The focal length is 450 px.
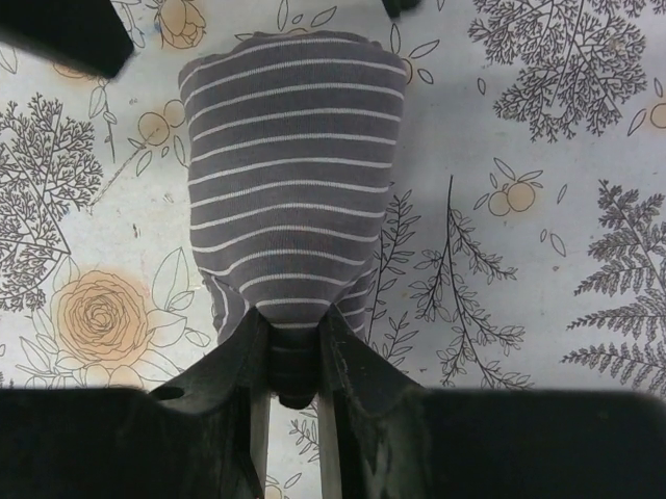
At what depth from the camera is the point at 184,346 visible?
172 mm

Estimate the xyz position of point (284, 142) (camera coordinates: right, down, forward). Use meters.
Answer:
(-0.013, -0.029, 0.122)

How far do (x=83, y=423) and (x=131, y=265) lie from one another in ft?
0.496

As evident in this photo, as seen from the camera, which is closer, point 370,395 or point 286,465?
point 370,395

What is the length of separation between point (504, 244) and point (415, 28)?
0.270 ft

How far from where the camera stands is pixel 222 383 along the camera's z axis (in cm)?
7.8

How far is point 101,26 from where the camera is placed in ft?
0.340

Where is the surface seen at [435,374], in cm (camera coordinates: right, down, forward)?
(3.8, 4.7, 17.2)

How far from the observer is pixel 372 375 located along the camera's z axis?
8.4cm

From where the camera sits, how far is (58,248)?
0.169 m

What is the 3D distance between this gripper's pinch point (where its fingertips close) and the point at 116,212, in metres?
0.080

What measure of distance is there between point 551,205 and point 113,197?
0.161m

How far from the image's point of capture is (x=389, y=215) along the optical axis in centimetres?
16.6

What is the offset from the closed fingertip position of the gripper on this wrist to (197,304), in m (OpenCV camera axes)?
(-0.040, 0.001, 0.022)

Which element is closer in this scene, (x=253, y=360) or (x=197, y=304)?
(x=253, y=360)

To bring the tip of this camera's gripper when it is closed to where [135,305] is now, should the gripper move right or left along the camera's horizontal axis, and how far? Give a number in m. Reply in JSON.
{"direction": "left", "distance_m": 0.065}

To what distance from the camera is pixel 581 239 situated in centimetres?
16.6

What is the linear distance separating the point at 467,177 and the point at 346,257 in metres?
0.065

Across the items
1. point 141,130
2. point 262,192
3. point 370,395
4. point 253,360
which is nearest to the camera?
point 370,395

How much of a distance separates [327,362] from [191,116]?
0.292 ft

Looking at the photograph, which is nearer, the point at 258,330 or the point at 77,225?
the point at 258,330

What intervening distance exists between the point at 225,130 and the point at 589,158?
0.125m

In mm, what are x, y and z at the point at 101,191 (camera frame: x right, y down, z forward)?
(-89, -22, 166)

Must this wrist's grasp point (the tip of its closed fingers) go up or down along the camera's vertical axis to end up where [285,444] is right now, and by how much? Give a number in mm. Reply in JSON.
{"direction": "down", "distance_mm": 57}

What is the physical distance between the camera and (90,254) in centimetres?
16.9

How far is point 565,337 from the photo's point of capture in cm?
17.0

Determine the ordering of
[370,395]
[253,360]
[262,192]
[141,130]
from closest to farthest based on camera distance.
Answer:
[370,395], [253,360], [262,192], [141,130]
